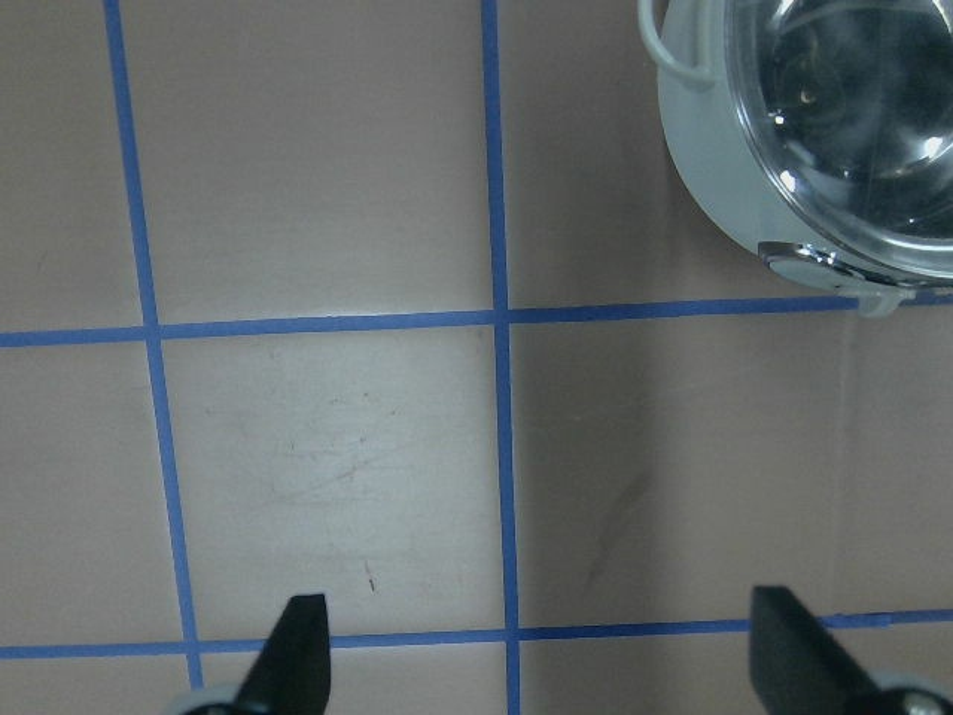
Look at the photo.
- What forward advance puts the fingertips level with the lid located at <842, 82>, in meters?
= 0.260
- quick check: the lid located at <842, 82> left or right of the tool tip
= right
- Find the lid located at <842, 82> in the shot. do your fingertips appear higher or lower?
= lower
